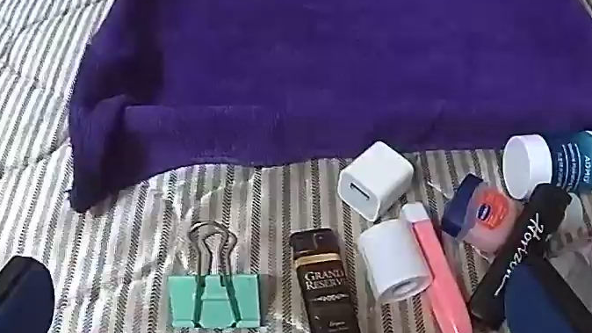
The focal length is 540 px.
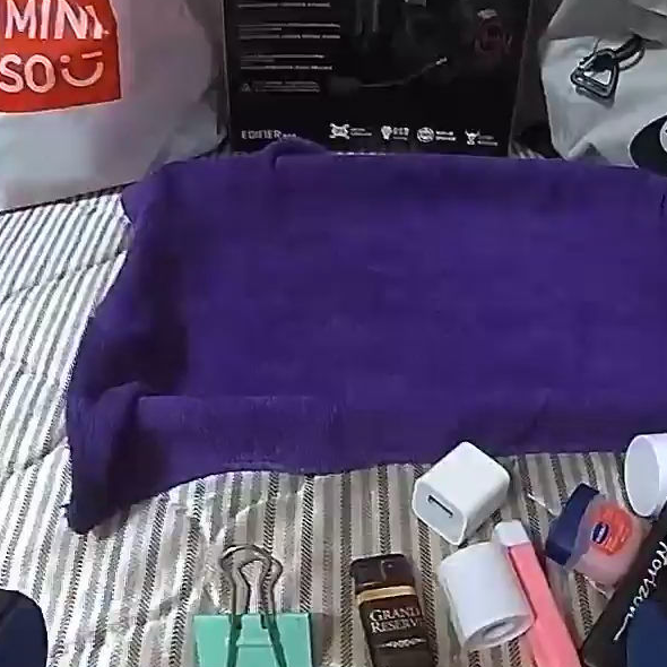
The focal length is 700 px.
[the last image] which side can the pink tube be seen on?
right

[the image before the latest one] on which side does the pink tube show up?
right

